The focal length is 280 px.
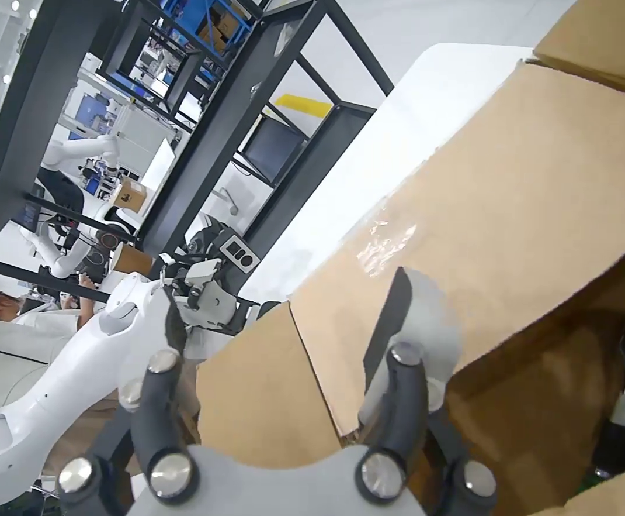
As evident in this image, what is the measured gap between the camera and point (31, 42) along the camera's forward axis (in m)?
0.348

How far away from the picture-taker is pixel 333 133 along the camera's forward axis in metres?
0.923

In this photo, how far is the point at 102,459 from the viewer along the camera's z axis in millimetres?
64

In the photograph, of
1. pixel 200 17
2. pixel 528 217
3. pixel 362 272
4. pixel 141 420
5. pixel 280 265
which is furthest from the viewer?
pixel 200 17

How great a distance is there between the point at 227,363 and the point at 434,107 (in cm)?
46.1

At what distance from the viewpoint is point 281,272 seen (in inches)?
21.47

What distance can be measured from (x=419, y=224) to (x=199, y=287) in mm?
244

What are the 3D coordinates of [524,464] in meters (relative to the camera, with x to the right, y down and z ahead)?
(0.162, 0.158, 0.210)

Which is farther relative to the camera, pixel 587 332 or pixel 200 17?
pixel 200 17

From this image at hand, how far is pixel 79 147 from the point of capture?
1.078 meters

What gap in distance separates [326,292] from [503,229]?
0.402 feet

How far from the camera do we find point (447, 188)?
0.186 m

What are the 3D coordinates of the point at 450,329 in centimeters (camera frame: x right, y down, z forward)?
(4.0, 2.1, 8.5)

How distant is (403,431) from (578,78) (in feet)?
0.669

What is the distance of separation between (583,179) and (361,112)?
81.2cm

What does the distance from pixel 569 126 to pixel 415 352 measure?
156mm

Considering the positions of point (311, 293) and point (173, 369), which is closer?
point (173, 369)

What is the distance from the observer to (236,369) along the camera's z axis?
0.246m

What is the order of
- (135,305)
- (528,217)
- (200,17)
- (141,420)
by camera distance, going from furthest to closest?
(200,17), (135,305), (528,217), (141,420)

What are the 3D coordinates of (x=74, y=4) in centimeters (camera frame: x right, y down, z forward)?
(-36.4, -39.2, 38.1)

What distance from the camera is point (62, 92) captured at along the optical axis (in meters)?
0.535

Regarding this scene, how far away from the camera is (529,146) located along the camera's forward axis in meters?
0.160

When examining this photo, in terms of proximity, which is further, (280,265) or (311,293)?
(280,265)
